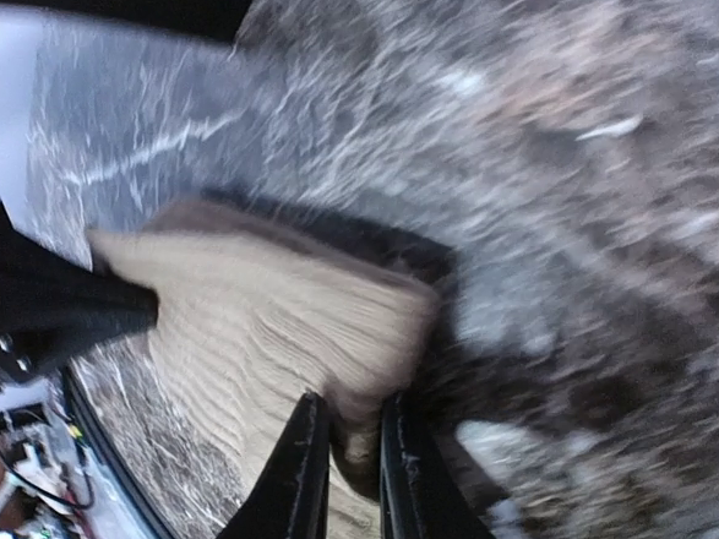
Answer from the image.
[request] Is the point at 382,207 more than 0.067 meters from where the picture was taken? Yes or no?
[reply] yes
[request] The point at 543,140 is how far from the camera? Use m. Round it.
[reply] about 0.07 meters
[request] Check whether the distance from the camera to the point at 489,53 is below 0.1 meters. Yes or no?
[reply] yes
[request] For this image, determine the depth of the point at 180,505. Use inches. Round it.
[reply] about 8 inches
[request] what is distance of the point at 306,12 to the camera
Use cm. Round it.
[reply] about 9 centimeters
